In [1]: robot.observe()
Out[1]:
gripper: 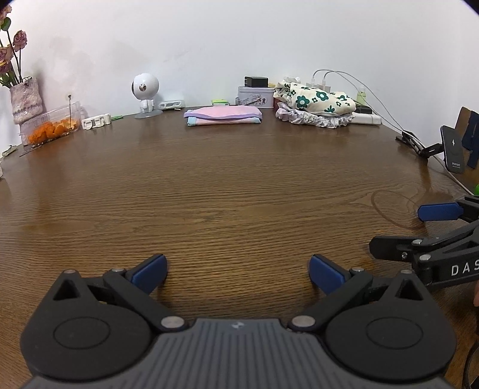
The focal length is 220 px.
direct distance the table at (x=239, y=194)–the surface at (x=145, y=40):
0.65 meters
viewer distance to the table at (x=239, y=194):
0.24 meters
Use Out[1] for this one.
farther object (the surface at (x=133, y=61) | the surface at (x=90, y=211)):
the surface at (x=133, y=61)
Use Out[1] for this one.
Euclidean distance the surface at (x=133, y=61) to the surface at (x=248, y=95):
0.40 meters
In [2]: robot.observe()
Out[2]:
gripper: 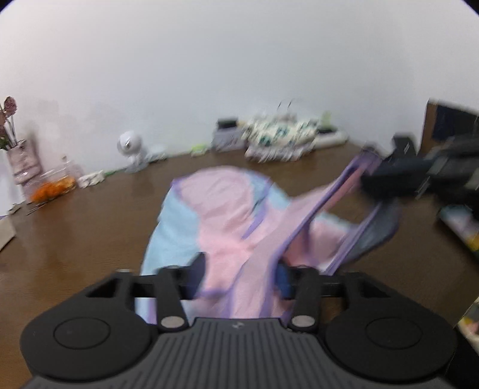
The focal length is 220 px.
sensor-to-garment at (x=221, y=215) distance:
0.38 meters
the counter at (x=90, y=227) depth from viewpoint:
0.39 meters
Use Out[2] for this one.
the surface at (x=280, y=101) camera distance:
0.78 meters
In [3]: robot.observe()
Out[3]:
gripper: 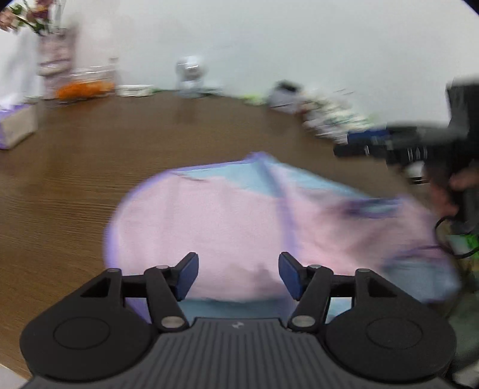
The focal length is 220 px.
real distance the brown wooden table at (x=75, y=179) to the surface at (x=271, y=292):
0.29 meters
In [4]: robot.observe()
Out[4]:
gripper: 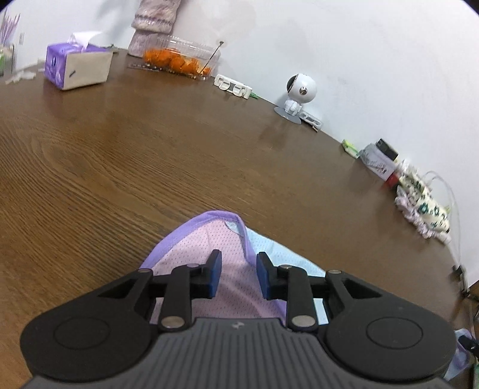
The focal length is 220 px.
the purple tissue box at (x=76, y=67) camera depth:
0.25 meters
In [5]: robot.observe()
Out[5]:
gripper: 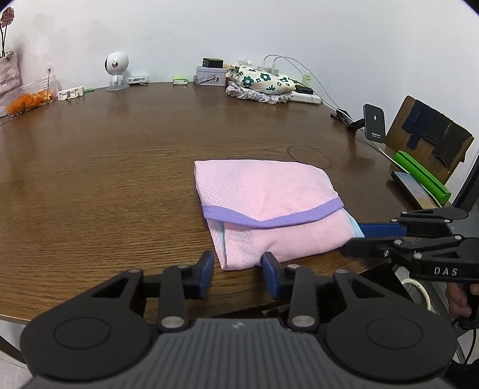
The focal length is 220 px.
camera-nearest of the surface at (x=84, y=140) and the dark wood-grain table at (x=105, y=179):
the dark wood-grain table at (x=105, y=179)
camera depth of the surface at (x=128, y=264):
0.16 meters
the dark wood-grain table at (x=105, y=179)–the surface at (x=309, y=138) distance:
0.37 meters
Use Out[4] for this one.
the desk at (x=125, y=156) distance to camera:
0.22 meters
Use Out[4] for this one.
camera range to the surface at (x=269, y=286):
0.10 meters
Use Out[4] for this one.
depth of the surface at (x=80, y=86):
0.28 meters
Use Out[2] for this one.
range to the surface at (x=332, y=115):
0.84 meters
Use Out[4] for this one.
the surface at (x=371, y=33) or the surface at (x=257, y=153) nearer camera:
the surface at (x=257, y=153)
